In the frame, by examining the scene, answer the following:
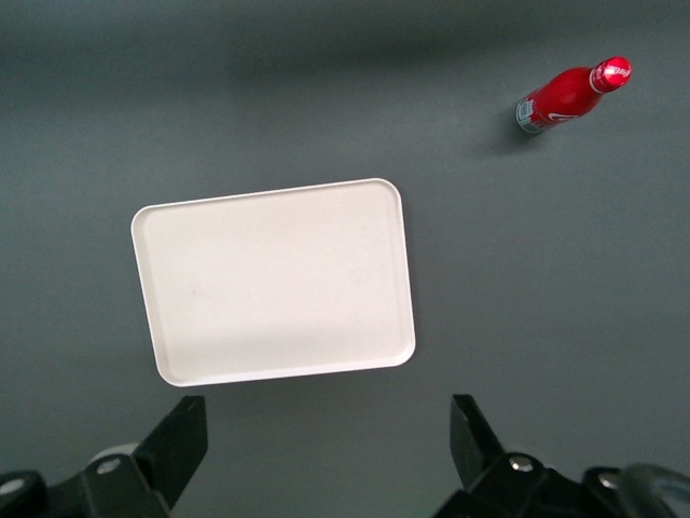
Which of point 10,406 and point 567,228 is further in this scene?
point 10,406

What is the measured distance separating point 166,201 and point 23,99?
9.39 inches

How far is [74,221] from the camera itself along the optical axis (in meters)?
0.589

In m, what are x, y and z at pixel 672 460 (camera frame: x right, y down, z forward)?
(0.478, 0.298, 0.612)

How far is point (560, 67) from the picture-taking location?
54.6 cm

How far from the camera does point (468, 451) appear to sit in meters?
0.111

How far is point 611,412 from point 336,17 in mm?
680

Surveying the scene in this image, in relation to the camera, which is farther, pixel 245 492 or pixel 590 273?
pixel 245 492

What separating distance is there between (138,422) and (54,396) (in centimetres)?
13.4

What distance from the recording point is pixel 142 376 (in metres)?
0.618

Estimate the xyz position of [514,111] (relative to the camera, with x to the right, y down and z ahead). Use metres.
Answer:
(0.222, -0.199, 0.556)

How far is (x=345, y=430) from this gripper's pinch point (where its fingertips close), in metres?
0.507

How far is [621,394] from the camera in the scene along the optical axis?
60.2cm

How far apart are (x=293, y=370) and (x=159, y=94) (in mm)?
430

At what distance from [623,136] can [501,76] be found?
185 mm

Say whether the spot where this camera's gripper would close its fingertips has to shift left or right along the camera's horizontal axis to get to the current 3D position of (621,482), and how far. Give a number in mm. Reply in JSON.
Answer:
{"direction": "right", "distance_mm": 67}

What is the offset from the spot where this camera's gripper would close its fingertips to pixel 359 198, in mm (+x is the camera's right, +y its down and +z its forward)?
(23, -138, 420)

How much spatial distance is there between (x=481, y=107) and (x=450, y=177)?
0.101m

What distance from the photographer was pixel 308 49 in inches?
21.70

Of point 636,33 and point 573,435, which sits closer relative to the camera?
point 636,33

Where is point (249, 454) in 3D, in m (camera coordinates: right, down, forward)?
(-0.153, 0.298, 0.630)

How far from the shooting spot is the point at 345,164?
569 millimetres

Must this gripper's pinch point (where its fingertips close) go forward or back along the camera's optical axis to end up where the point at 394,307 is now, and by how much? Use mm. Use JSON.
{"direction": "forward", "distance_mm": 438}

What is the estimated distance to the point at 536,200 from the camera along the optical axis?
0.569 metres

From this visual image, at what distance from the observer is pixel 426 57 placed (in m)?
0.549
